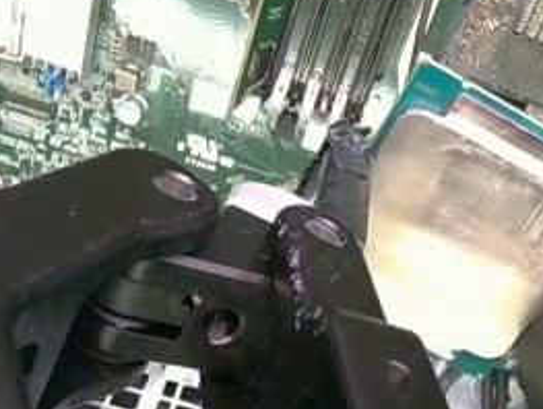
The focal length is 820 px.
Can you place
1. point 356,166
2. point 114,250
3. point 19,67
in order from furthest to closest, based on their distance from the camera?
point 19,67
point 356,166
point 114,250

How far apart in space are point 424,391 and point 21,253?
4.3cm

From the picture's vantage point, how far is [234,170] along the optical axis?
309mm

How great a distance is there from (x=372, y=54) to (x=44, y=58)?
4.27 inches

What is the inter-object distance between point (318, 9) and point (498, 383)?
0.182m

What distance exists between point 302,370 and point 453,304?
6.3 cm

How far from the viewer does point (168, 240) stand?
0.101 metres

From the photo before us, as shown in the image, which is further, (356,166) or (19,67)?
(19,67)

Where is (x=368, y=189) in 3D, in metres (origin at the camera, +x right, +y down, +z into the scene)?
(0.016, -0.002, 0.133)

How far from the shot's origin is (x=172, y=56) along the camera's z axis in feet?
0.959

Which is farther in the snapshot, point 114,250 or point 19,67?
point 19,67

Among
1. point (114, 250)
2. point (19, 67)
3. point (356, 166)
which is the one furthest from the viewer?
point (19, 67)

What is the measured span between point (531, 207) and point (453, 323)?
0.089 feet

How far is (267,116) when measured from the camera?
29.7 cm

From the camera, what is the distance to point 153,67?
295 millimetres

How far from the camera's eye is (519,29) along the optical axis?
0.870 ft

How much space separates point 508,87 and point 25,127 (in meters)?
0.171

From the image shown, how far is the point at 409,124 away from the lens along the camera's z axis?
0.135m

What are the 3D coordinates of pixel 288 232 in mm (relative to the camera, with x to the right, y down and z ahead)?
(2, 4, 112)

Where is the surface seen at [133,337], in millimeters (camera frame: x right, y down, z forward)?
(-16, 16, 102)

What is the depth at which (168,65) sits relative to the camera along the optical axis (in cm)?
29.4

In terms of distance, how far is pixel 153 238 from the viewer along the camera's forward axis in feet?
0.324

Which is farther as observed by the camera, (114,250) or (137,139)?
(137,139)
